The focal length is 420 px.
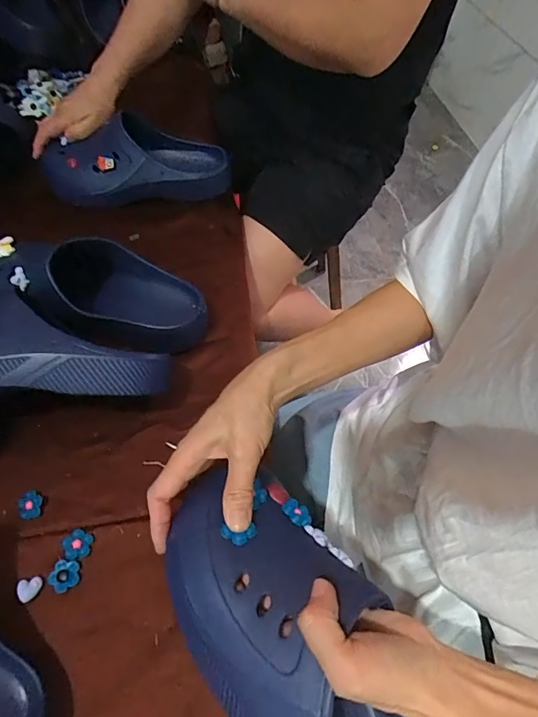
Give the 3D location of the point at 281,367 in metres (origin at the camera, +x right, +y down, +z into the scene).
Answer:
(0.010, 0.007, 0.342)

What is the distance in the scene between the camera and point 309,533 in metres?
0.320

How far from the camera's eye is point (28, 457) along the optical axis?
43.4 centimetres

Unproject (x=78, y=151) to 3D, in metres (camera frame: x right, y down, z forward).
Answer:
(-0.281, -0.305, 0.622)

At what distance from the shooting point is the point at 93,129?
2.107ft

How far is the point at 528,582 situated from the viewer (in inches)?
8.98

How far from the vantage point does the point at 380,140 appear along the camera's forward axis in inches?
29.20

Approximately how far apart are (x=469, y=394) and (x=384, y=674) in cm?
16.9

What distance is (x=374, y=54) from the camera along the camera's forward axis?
57.1 centimetres

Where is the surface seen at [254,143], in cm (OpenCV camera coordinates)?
(-2.7, -39.6, 77.7)

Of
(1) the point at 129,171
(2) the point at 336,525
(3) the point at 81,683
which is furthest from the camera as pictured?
(1) the point at 129,171

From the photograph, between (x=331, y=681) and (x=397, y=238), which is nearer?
(x=331, y=681)

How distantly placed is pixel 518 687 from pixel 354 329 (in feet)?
0.870

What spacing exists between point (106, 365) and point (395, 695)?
31.8cm

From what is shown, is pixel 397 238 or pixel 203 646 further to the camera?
pixel 397 238

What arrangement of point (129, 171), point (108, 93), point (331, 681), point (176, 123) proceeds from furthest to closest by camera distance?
point (176, 123)
point (108, 93)
point (129, 171)
point (331, 681)

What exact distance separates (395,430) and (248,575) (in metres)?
0.247

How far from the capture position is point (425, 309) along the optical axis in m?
0.392

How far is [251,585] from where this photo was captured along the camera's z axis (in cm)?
28.0

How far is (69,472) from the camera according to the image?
42.7 centimetres

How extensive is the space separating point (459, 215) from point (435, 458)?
19.8 centimetres

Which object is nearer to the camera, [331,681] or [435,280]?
[331,681]

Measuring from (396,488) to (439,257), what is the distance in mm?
230
